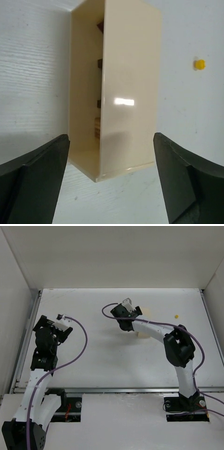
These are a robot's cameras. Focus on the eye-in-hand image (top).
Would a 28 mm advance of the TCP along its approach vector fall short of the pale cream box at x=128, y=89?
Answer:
yes
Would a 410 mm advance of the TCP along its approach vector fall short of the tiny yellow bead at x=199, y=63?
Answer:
no
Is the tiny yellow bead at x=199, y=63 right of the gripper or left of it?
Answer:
right
